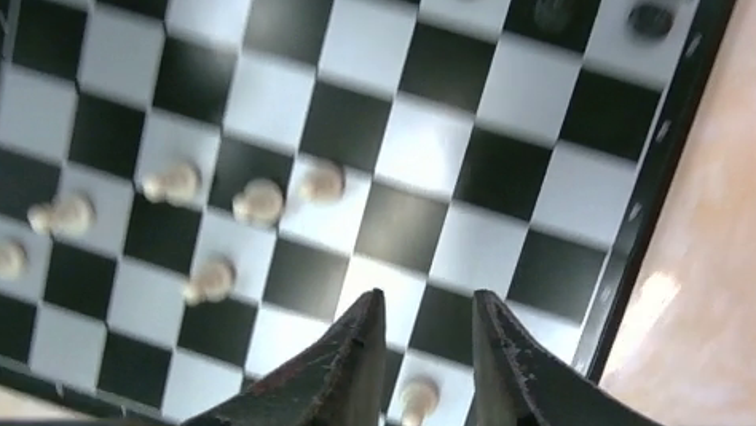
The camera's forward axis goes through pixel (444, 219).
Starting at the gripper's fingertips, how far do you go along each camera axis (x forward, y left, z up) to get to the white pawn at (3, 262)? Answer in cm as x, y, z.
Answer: (11.7, 18.6, 0.2)
